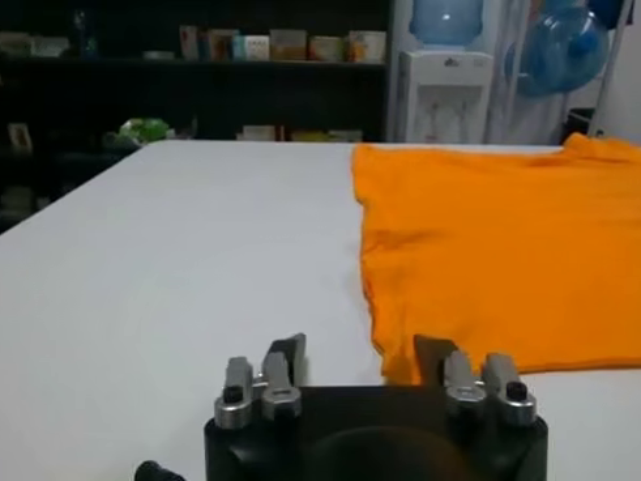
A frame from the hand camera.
Input: Report the point-to-point distance between the surface at (434, 18) and the surface at (625, 161). I need it in m.
Output: 1.15m
Input: Estimate how far from the lens the surface at (150, 71) is. I need it in m.
Output: 1.88m
Input: hey which is further back, the surface at (316, 330) or the surface at (366, 62)
Output: The surface at (366, 62)
Input: How far is the surface at (625, 161) from me, looking through this camera? I need it in m.
Output: 0.57m
